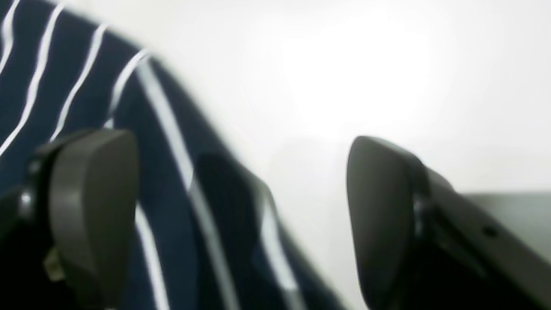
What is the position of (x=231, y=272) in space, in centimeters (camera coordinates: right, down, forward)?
(-1.7, 4.4, 14.9)

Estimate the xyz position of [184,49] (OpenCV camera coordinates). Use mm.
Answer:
(-35, -40, 160)

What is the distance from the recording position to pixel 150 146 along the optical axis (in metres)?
0.164

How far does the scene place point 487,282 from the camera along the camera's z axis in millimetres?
64

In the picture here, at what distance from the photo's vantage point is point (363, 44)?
5.32 inches

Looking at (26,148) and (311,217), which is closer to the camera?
(311,217)

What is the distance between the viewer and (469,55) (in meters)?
0.124

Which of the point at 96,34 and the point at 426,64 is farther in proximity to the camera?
the point at 96,34

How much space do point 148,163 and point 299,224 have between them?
0.221 ft

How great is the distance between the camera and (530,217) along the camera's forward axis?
0.117 metres

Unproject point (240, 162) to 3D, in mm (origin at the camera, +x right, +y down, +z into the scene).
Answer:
(-13, 3, 150)

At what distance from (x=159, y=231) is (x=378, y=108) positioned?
95 mm

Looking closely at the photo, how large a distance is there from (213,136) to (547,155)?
103 mm

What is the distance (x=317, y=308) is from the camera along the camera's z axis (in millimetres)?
137

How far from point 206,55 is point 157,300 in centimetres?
9.9

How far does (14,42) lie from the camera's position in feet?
0.639

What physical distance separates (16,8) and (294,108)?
15.3cm

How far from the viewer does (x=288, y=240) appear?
14.2cm

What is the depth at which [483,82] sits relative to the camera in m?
0.123
